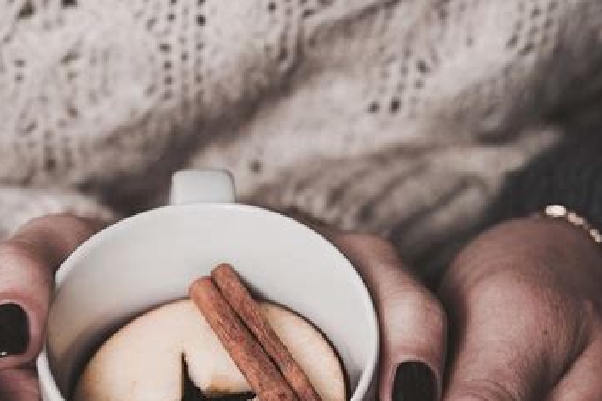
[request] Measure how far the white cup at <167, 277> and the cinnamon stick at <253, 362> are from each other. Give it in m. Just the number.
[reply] 0.046
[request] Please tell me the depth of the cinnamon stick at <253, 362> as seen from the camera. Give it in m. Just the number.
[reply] 0.448
